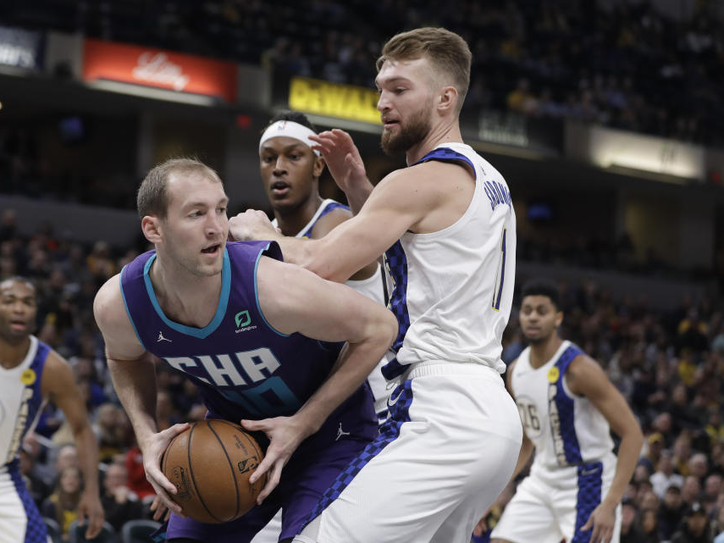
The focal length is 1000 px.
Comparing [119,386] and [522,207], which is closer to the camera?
[119,386]

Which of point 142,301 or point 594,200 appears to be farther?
point 594,200

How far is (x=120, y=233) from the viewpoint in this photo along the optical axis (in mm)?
17816

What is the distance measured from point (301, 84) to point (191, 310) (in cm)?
1668

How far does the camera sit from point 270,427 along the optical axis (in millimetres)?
3294

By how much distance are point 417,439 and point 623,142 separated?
22.1 m

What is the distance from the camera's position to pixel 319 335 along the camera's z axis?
328 centimetres

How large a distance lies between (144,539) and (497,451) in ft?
14.7

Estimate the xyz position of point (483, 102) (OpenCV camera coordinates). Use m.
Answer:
(2.65, -3.66, 21.73)

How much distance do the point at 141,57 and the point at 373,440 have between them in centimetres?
1566

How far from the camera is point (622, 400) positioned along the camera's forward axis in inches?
233

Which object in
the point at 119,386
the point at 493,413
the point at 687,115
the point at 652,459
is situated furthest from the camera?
the point at 687,115

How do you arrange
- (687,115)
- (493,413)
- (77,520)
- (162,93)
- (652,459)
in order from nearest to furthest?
(493,413), (77,520), (652,459), (162,93), (687,115)

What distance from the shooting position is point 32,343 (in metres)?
6.23

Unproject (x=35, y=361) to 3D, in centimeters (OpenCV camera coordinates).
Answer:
(-201, 55, 618)

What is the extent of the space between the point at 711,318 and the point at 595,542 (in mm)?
17586

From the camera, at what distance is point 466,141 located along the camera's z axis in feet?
68.2

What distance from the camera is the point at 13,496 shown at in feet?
19.3

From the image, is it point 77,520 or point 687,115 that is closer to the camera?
point 77,520

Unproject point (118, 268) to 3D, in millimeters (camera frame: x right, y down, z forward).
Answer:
(-3406, -36, 14028)

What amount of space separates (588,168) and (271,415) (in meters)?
21.4

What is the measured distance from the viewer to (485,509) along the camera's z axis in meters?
3.31

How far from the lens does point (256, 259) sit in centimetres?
330
